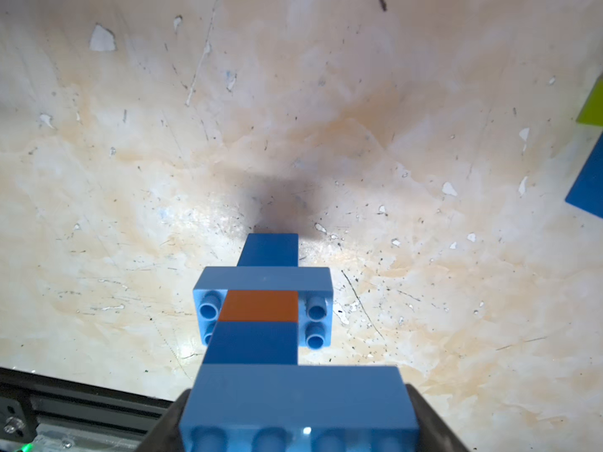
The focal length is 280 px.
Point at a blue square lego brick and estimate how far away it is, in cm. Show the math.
Location: (302, 422)
Endpoints: (180, 429), (418, 432)
Span in pixels = sqrt((418 - 180)^2 + (432 - 429)^2) = 238 px
Actual span: about 6.3 cm
Depth = focal length * actual span / span in pixels = 280 * 6.3 / 238 = 7.4 cm
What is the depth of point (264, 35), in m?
0.137
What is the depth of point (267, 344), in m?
0.102
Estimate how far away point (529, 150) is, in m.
0.154
